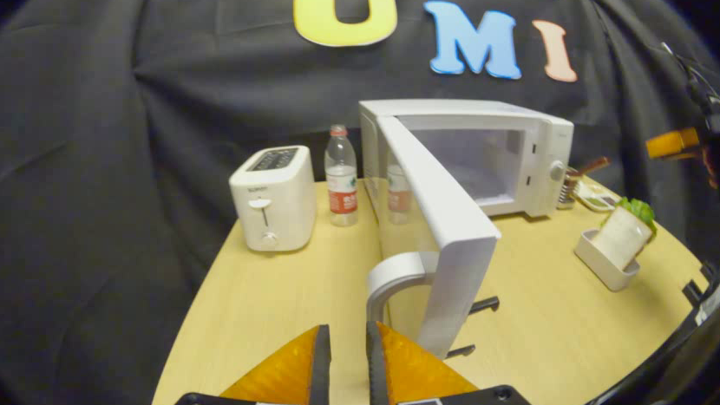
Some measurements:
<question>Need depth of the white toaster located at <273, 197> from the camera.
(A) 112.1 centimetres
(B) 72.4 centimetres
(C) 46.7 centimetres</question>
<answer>C</answer>
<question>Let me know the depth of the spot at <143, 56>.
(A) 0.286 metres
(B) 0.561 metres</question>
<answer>B</answer>
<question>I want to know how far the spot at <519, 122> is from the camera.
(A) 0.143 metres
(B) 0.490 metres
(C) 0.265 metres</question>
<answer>B</answer>
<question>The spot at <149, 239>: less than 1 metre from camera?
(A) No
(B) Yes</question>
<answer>B</answer>
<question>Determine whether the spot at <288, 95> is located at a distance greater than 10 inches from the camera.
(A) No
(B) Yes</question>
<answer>B</answer>
